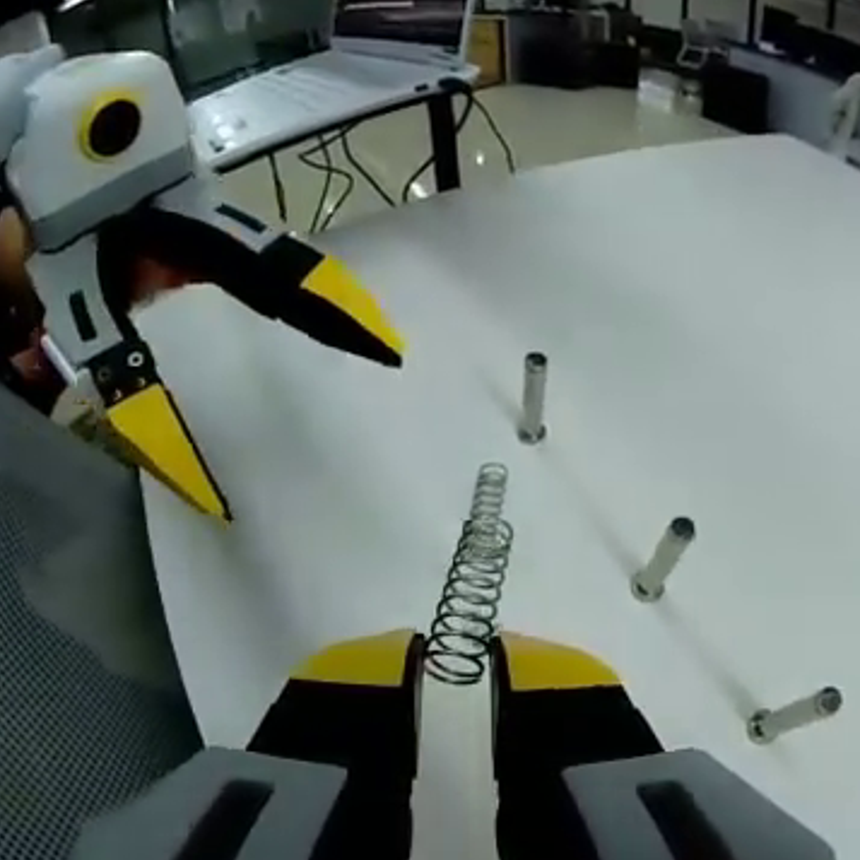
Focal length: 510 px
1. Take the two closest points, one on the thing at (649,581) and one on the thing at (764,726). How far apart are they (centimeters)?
7.7 centimetres.
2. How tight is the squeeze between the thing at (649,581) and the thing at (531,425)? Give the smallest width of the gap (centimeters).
9.8 centimetres.
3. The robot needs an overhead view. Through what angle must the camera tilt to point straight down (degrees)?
42 degrees.
